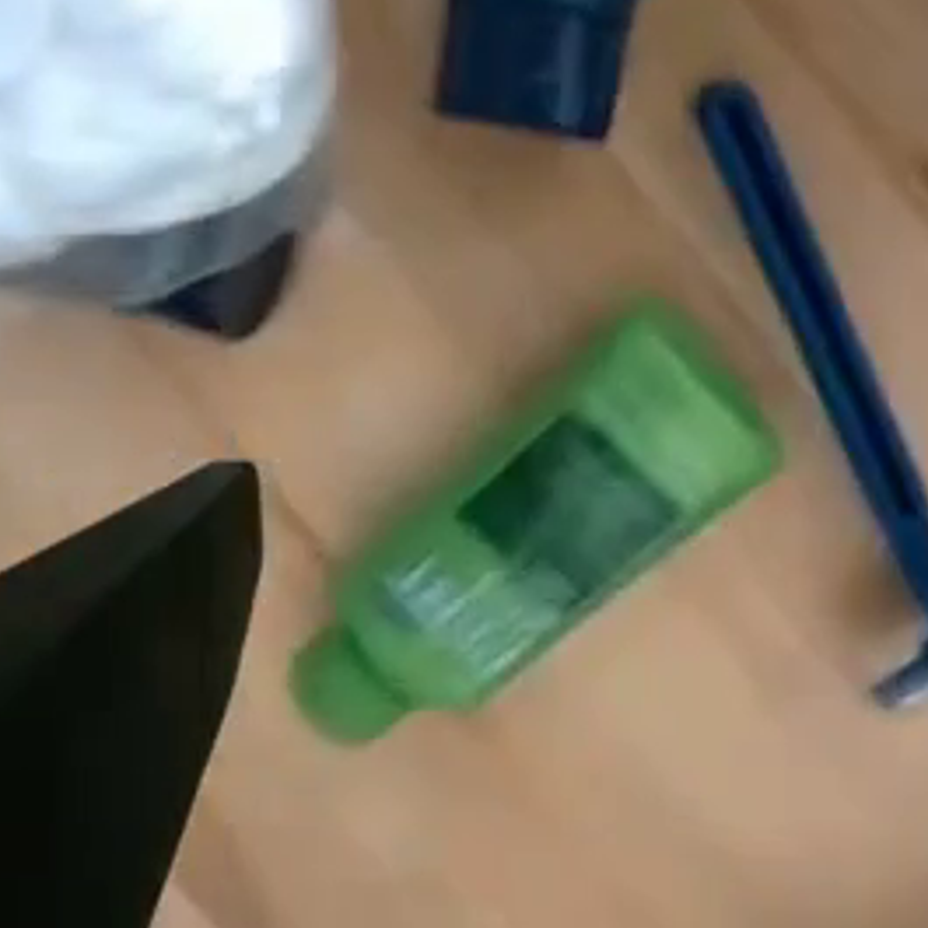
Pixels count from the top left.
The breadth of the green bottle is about 34 millimeters.
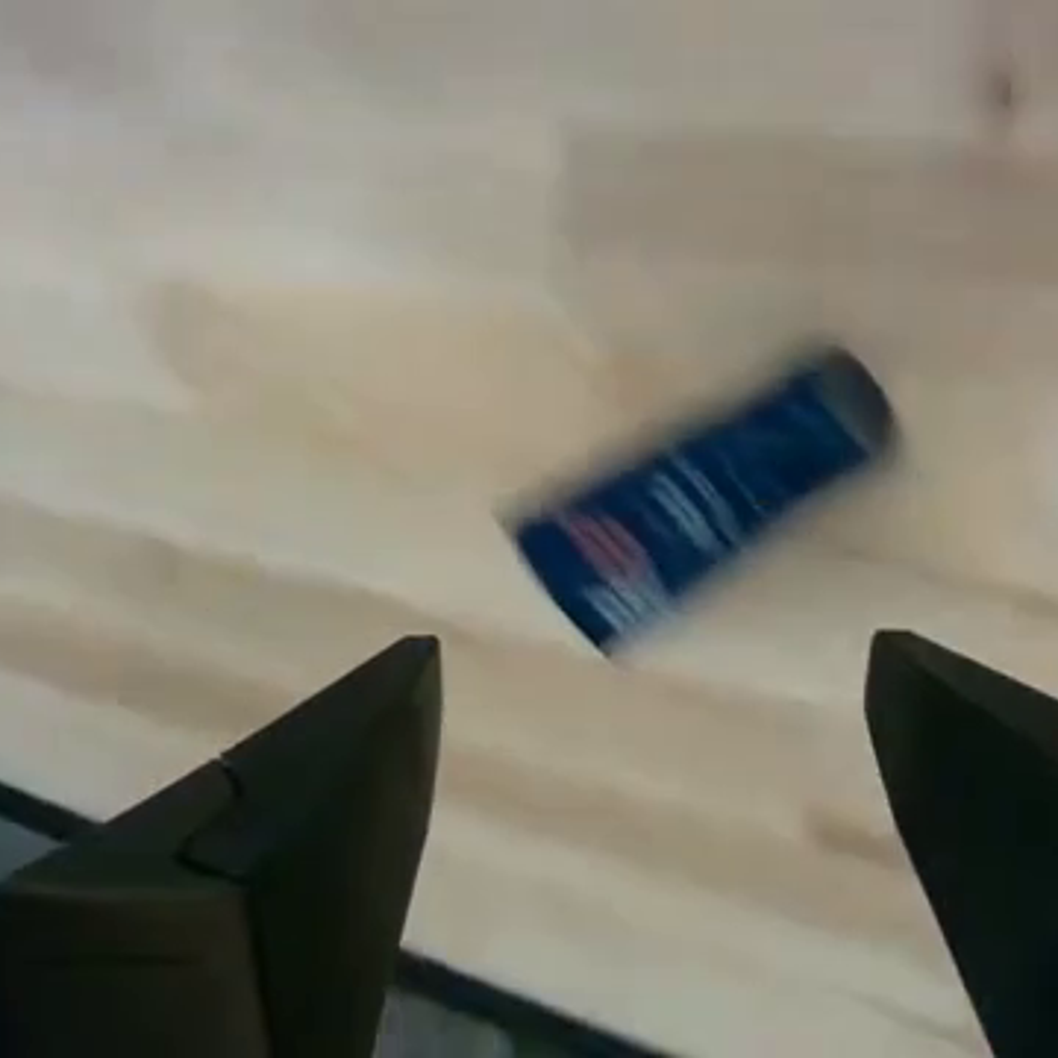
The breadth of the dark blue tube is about 29 millimeters.
